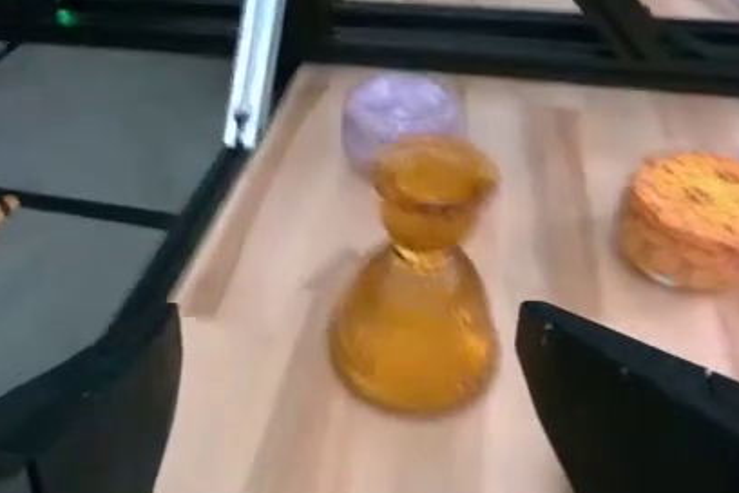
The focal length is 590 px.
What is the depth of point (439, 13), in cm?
43.7
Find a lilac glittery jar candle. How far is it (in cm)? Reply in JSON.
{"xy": [403, 104], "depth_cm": 30.9}
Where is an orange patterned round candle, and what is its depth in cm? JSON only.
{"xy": [703, 225], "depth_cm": 23.3}
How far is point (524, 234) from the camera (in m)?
0.288
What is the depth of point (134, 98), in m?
2.054
